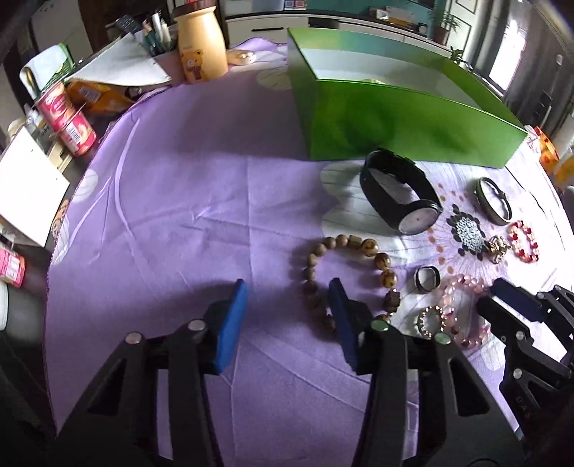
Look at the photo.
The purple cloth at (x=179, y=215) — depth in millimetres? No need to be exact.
151 millimeters

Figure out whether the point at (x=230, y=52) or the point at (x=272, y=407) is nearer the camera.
the point at (x=272, y=407)

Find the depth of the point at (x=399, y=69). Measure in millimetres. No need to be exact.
254 millimeters

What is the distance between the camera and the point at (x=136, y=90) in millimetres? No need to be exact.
247 millimeters

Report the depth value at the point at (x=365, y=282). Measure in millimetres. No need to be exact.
128 millimeters

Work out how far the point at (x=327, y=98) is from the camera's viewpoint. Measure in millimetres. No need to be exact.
122 millimeters

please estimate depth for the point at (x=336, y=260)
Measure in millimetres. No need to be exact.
135 millimeters

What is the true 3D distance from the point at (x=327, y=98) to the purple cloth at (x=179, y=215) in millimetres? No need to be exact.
132 millimeters

